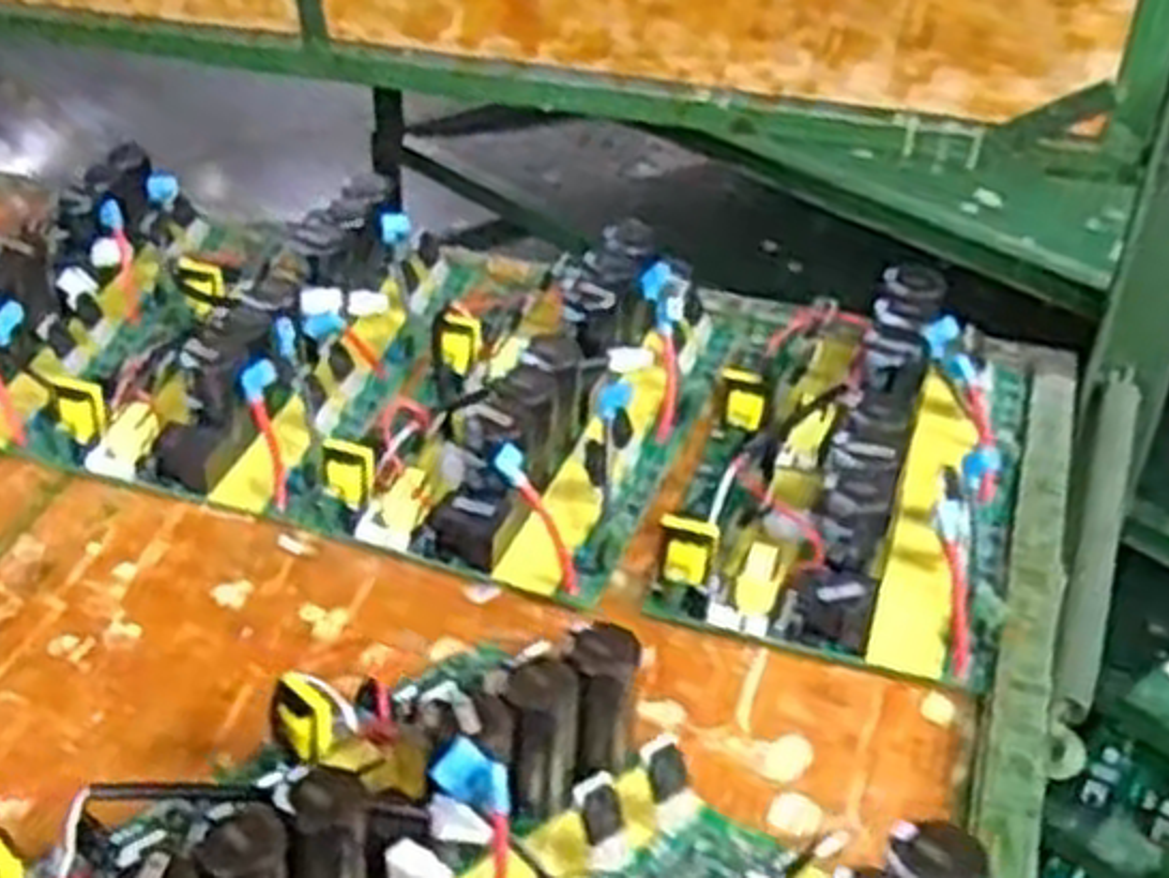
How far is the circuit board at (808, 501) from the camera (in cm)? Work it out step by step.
Endpoints: (897, 264), (897, 673)
True span ≈ 18.7 cm
Span in pixels = 673 − 264 = 409 px
Focal length ≈ 1510 px
Distance = focal length × true span / span in pixels = 1510 × 18.7 / 409 = 69.0 cm
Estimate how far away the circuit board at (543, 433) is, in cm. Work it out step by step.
Endpoints: (629, 220), (460, 570)
True span ≈ 19.0 cm
Span in pixels = √((629 − 460)² + (570 − 220)²) = 389 px
Distance = focal length × true span / span in pixels = 1510 × 19.0 / 389 = 73.8 cm
